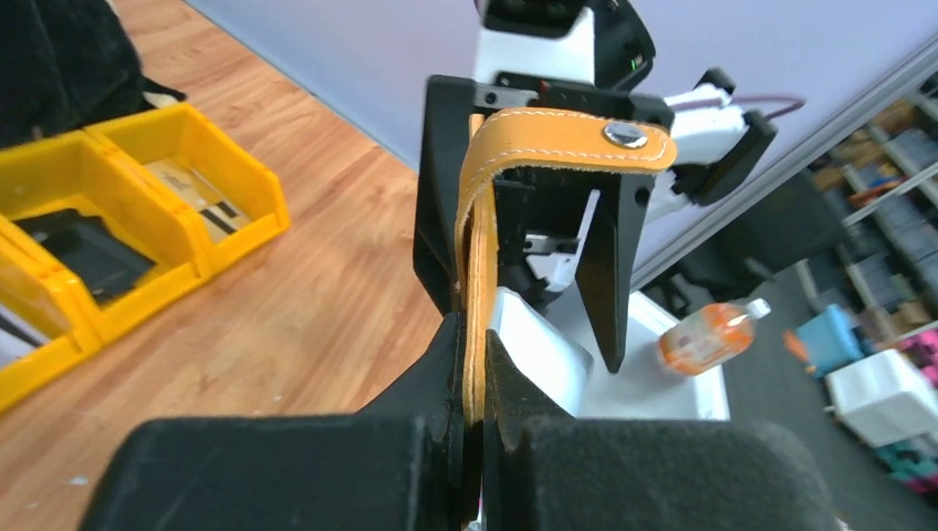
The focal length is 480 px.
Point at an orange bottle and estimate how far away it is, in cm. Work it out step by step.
Pixel: (715, 334)
Edges: (663, 362), (768, 305)
Span in the image = √((768 − 663)² + (362 − 305)²) = 119 px
True span ≈ 20.9 cm
Distance from the camera = focal length × true span ÷ span in the image = 480 × 20.9 ÷ 119 = 84.3 cm
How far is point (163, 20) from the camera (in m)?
0.723
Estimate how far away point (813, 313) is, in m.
4.306
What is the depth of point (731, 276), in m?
2.328
